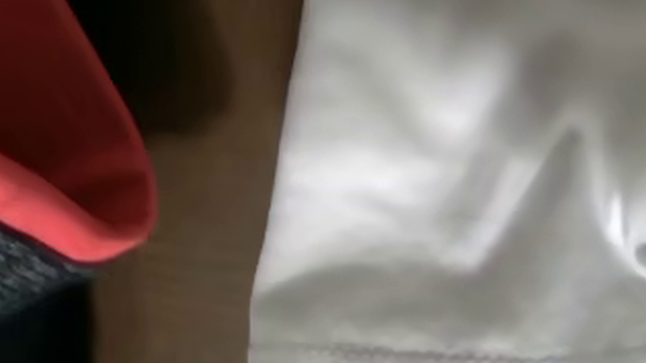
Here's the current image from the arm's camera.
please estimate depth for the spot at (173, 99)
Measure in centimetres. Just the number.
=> 15.5
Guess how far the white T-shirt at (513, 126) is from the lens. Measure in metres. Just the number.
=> 0.132
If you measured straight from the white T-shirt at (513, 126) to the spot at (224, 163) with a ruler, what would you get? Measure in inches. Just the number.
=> 2.6
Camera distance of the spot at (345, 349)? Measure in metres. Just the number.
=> 0.159
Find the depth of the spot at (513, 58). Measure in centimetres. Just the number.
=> 12.9
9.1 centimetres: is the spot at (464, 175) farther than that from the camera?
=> yes
